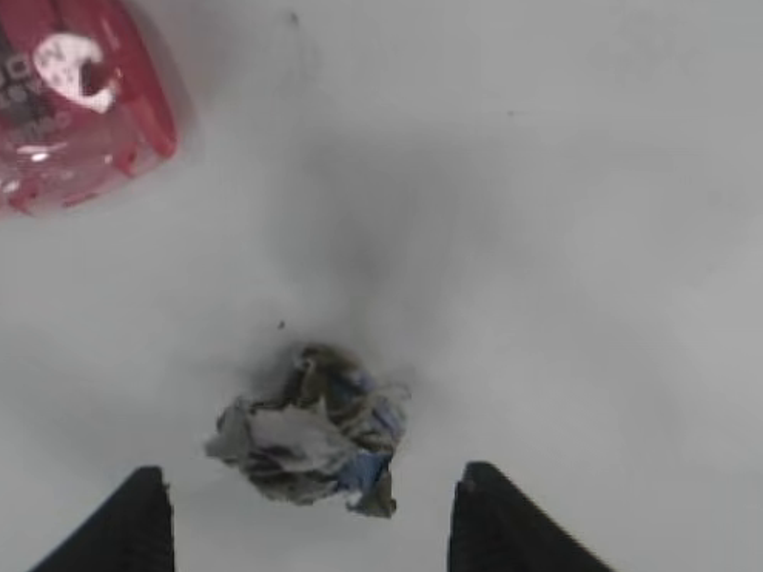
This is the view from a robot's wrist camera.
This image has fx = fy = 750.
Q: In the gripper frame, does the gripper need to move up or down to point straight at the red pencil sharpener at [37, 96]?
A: up
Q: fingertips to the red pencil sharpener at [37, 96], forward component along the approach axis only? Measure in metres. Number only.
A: 0.022
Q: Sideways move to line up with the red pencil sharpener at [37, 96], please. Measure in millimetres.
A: left by 41
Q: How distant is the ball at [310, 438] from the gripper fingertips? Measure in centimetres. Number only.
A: 0.8
